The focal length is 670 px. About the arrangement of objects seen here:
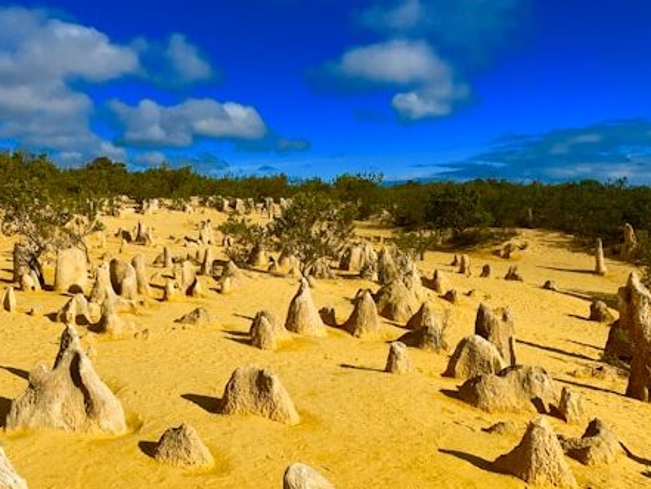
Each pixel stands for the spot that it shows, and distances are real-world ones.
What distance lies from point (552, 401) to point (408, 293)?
7967 millimetres

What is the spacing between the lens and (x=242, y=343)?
45.2 ft

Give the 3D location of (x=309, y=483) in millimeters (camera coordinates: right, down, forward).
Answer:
(-109, 1589, 4481)

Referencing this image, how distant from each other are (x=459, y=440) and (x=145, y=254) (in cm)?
2010

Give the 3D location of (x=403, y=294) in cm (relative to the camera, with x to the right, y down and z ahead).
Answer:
(212, 136, 1835)

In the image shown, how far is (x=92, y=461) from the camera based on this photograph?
7.79 metres

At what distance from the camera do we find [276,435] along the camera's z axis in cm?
884

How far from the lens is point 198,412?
31.3ft

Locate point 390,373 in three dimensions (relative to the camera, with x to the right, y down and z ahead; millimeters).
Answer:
(1131, 2243, 11802)

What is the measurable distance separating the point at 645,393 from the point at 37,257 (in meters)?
17.0

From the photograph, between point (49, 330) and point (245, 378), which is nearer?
point (245, 378)

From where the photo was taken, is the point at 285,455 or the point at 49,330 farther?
the point at 49,330

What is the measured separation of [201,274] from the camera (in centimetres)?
2239

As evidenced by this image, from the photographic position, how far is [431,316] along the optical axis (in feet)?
50.0

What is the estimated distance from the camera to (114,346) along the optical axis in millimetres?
12989

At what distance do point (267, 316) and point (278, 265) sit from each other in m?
10.7

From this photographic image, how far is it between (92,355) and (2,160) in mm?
36617

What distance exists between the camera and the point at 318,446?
339 inches

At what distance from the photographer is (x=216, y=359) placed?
41.3 feet

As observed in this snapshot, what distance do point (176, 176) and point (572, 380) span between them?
162 ft

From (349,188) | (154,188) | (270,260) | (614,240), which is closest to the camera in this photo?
(270,260)

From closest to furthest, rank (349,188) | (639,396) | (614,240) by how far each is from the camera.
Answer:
(639,396) < (614,240) < (349,188)
